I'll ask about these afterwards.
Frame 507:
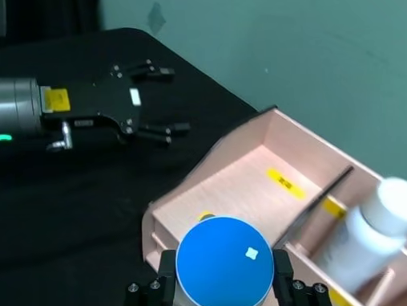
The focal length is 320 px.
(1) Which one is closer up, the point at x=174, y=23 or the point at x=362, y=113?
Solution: the point at x=362, y=113
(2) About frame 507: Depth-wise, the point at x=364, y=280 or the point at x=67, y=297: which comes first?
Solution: the point at x=364, y=280
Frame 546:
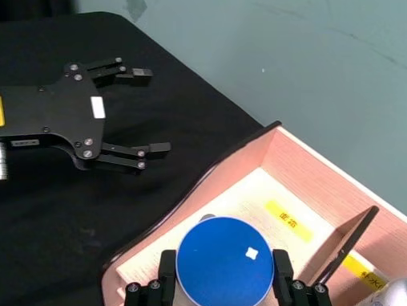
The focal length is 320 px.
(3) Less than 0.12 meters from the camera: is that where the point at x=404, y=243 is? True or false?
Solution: false
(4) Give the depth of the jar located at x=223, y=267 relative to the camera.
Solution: 0.155 meters
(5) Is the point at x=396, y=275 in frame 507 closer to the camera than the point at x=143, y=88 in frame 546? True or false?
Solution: true
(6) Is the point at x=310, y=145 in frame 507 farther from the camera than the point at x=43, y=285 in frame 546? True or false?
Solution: true
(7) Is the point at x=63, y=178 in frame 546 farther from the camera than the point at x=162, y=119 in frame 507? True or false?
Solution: false
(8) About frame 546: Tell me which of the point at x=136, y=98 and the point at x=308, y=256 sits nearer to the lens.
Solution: the point at x=308, y=256
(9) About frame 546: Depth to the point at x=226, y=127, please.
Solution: 0.497 meters
